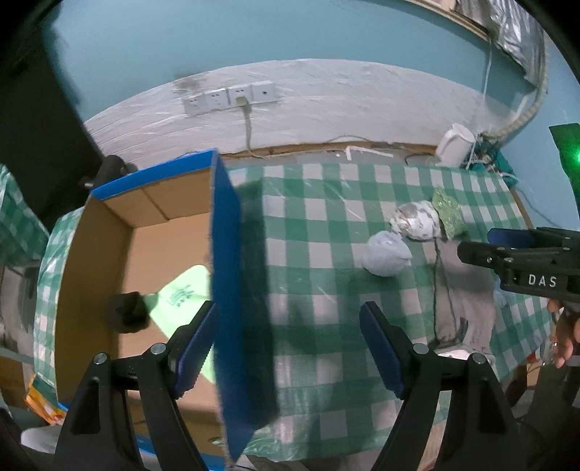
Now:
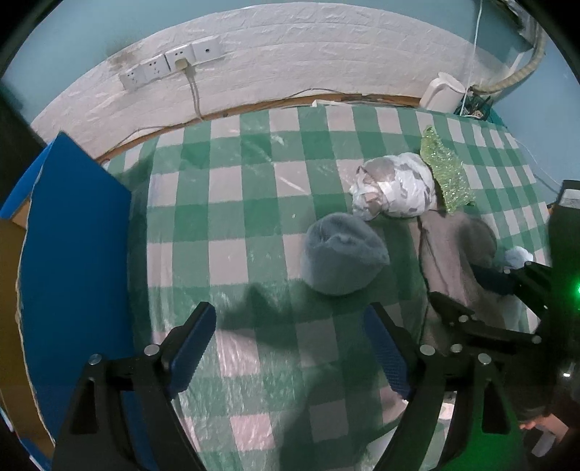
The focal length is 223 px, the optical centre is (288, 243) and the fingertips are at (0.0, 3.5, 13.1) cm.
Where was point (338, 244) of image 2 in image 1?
[387, 245]
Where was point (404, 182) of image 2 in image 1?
[421, 219]
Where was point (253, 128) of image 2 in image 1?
[330, 175]
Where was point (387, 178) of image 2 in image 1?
[412, 216]
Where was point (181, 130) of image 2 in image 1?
[281, 168]
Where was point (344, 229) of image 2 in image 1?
[390, 238]
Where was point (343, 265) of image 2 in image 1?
[389, 257]
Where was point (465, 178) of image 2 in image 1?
[461, 216]
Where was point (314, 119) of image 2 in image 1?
[367, 174]
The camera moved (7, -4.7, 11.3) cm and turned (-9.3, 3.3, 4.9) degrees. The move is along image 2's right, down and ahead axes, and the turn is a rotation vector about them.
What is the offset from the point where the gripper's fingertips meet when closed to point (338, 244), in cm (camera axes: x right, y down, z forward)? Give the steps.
Match in image 1: (387, 245)
Lens distortion: small
Corrected for the turn = (387, 245) rotated by (9.3, -3.3, -4.9) degrees = (372, 201)
Shift in y = 201 - 244 = -43 px
Pixels from centre = 201 - 243 = -42 px
Depth = (focal length * move down - pixels from centre * move ahead) / shift = (223 * (-4.7) - (-42) * 11.3) / (-43) = (-1048.1 - (-474.6)) / (-43) = -573.5 / (-43) = 13.3 cm
Right of the camera = (x - centre x) * depth / focal length = (338 - 288) * 13.3 / 223 = 3.0 cm
Down from the camera = (y - centre y) * depth / focal length = (244 - 243) * 13.3 / 223 = 0.1 cm
From the fingertips = (right, down, depth) - fingertips = (3.0, 0.1, 13.3) - (0.0, 3.5, 13.1) = (3.0, -3.4, 0.2) cm
Between the fingers? no
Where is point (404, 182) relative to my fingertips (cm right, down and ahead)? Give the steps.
Match in image 1: (421, 219)
Lens distortion: too large to triangulate
Depth by eye ~ 14.9 cm
Right of the camera ~ 8.8 cm
Down from the camera ~ -4.7 cm
From the fingertips = (right, down, depth) - fingertips = (8.8, -4.7, 14.9) - (0.0, 3.5, 13.1) = (8.8, -8.2, 1.8) cm
Between the fingers? no
